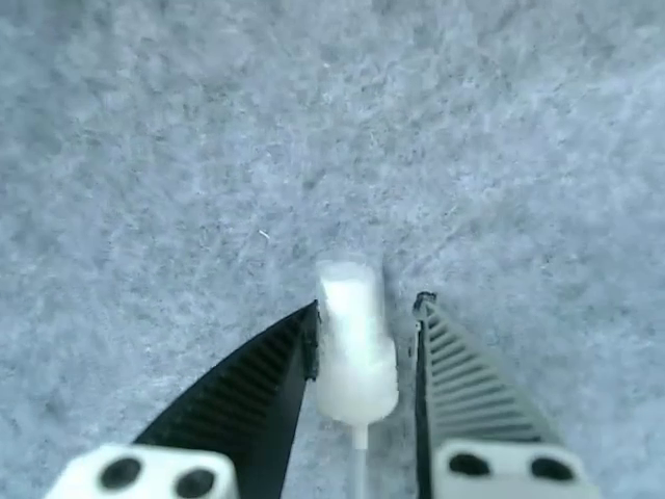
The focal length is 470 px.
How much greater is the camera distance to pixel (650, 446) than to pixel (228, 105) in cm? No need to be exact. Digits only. 4
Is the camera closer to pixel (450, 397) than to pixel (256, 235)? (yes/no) Yes
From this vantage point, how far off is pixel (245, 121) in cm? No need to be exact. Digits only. 12
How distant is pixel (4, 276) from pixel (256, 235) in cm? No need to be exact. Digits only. 8
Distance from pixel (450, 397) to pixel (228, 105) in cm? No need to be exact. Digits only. 8
